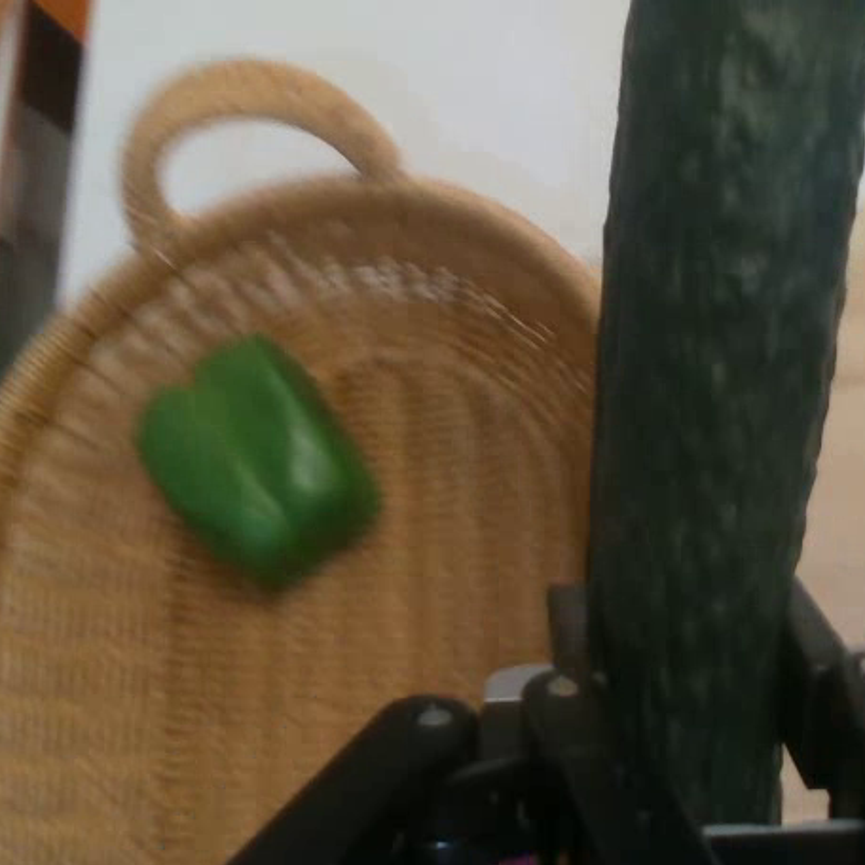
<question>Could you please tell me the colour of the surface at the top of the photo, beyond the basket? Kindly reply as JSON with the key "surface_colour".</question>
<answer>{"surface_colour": "white"}</answer>
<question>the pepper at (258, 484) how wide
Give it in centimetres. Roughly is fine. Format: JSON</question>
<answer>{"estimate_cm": 6}</answer>
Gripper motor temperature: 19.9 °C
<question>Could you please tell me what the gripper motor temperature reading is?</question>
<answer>It is 19.9 °C.</answer>
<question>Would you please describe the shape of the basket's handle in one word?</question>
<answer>Curved</answer>
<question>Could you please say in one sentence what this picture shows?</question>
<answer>A black gripper holds a long dark green cucumber beside a woven basket that has a green pepper in it.</answer>
